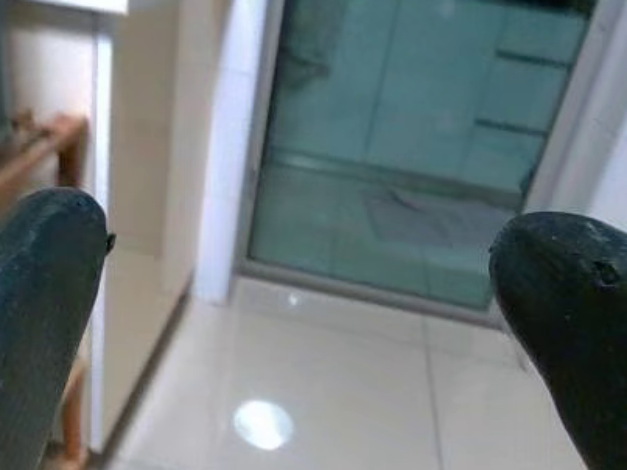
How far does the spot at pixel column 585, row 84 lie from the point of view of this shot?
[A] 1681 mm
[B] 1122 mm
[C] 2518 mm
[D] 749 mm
B

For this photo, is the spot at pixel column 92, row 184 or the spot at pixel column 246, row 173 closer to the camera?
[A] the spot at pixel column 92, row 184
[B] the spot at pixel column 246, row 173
A

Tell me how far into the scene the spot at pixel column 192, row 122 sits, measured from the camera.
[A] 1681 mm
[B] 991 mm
B

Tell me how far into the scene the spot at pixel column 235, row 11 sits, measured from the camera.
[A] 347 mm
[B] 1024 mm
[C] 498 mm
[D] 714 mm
B

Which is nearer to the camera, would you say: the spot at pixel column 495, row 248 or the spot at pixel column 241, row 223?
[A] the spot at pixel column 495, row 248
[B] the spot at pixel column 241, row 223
A

